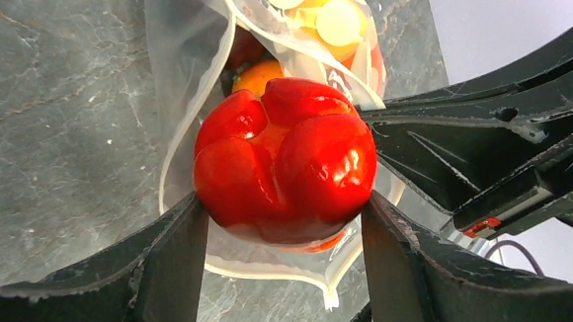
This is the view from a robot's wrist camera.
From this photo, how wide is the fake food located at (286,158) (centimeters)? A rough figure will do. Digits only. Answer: 6
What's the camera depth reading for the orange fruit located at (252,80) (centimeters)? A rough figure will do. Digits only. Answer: 28
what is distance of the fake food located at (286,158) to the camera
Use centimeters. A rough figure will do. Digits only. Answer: 12
